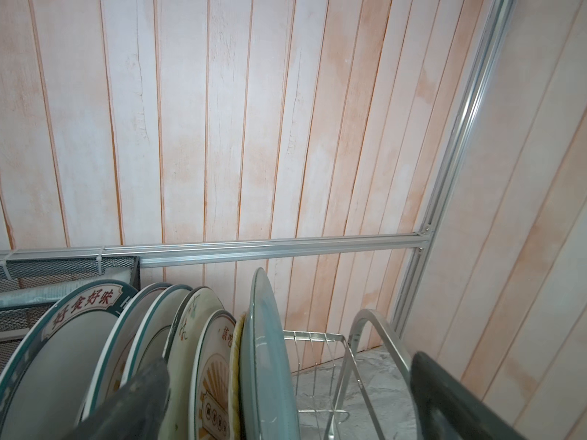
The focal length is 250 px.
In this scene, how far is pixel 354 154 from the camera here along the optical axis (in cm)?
58.6

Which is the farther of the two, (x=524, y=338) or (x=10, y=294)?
(x=524, y=338)

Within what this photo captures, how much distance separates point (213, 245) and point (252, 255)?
0.281 feet

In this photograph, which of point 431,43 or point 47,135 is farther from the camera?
point 431,43

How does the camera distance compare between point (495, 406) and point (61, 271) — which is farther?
point (495, 406)

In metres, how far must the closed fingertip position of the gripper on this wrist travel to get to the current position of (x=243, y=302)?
0.517

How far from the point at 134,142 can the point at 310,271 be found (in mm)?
457

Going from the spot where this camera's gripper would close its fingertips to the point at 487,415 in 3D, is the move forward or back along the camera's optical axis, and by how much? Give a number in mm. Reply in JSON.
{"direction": "back", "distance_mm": 30}

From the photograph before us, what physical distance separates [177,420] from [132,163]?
37.8 centimetres

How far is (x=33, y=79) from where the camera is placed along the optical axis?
1.077 feet

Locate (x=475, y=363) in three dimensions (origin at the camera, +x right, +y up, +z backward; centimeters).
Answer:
(48.1, -35.5, -65.1)

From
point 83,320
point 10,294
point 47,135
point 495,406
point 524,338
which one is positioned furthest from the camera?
point 495,406

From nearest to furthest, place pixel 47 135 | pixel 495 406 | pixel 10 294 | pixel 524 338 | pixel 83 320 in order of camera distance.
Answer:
pixel 83 320 → pixel 10 294 → pixel 47 135 → pixel 524 338 → pixel 495 406

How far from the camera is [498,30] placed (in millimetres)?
594

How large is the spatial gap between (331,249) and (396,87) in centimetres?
37.8

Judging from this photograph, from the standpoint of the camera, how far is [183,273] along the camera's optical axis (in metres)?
0.498

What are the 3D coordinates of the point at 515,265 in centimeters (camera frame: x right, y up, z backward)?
(51.6, -9.9, -58.3)

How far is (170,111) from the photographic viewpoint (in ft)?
1.344

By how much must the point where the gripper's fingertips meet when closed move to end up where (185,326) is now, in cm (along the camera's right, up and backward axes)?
(-9.3, -3.5, -12.1)

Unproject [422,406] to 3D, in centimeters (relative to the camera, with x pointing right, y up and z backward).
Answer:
(4.5, -6.0, -8.5)

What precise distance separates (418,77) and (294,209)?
0.409 m

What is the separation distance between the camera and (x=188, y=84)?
16.16 inches

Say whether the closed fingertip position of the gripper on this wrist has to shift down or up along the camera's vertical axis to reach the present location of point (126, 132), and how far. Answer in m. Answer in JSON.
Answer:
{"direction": "up", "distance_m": 0.183}

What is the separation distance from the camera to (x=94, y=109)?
365 mm

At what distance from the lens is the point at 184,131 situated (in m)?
0.426

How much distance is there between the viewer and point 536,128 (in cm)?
55.5

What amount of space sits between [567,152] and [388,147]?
13.33 inches
